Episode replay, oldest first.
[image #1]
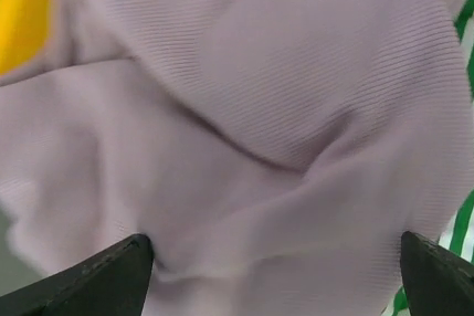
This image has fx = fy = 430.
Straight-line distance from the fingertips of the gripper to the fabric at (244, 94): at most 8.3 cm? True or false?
True.
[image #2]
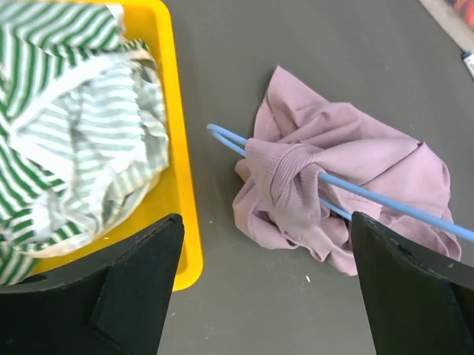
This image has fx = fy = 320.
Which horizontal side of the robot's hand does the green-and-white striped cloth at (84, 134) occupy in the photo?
Left.
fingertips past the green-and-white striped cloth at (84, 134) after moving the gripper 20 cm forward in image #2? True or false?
True.
